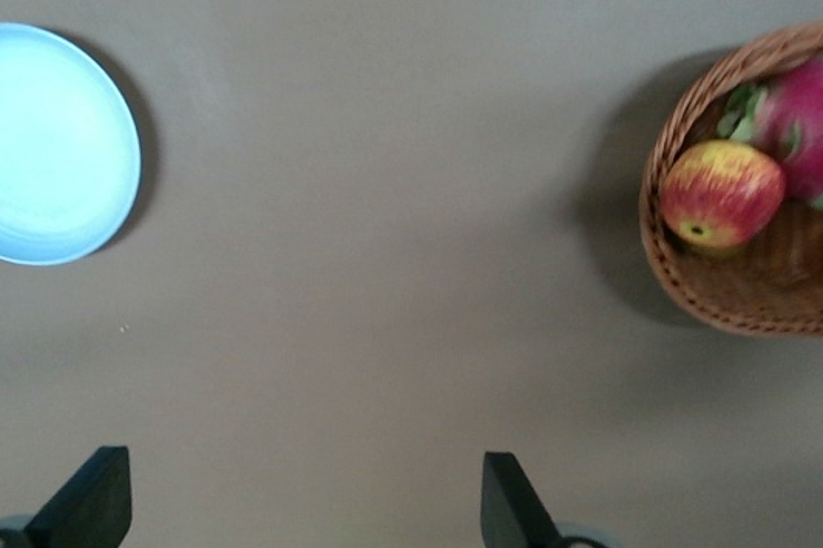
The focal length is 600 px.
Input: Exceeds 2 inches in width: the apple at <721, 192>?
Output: Yep.
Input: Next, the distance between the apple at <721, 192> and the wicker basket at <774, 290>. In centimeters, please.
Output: 17.5 centimeters.
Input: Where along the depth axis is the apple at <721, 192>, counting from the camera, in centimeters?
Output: 39.9 centimeters.
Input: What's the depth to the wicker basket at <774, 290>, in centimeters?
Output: 50.9 centimeters.
